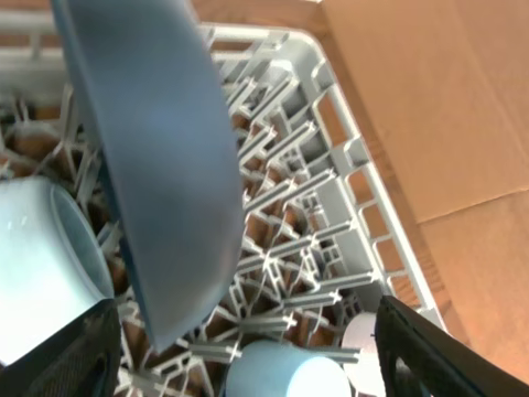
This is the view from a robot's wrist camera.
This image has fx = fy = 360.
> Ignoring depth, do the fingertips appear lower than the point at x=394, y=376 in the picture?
no
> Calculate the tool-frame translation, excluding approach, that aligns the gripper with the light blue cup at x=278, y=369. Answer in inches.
0.8 in right / 6.4 in down
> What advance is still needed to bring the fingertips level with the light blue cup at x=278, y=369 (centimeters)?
about 12.2 cm
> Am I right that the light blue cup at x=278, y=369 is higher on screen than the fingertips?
no
